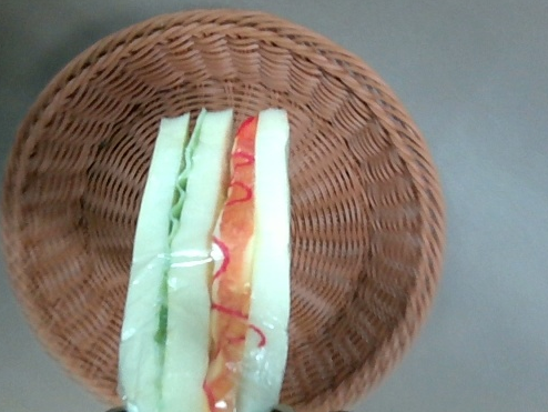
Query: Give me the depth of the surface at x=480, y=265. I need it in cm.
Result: 34.0 cm
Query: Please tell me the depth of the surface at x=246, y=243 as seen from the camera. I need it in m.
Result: 0.121 m
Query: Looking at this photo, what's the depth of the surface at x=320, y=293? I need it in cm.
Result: 32.8 cm
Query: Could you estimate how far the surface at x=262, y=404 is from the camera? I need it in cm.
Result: 10.7 cm
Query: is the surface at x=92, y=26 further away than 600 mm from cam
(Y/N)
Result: N
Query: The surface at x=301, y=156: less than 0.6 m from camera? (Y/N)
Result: Y
